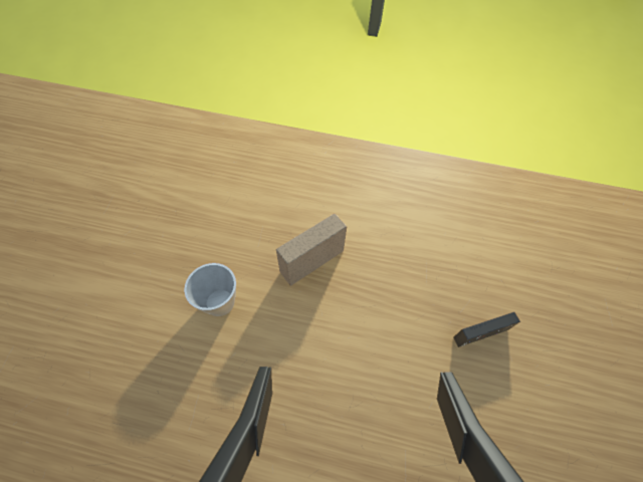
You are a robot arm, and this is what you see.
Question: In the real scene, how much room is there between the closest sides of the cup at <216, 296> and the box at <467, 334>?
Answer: About 23.1 cm

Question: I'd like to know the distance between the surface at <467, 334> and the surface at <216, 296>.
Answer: About 26.8 cm

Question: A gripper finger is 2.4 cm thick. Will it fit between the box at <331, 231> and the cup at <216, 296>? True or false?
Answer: True

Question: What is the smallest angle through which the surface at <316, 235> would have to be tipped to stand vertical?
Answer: About 90 deg

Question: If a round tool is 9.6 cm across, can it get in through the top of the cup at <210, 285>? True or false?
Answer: False

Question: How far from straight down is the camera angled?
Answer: About 31 deg

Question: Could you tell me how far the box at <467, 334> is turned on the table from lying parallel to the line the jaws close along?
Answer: About 20 deg

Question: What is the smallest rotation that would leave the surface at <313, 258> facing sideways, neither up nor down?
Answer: About 0 deg

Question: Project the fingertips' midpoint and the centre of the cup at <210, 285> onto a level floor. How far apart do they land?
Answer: About 17.5 cm

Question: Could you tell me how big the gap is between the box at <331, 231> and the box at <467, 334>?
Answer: About 15.4 cm

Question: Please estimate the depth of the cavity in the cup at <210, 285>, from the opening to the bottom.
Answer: About 4.4 cm

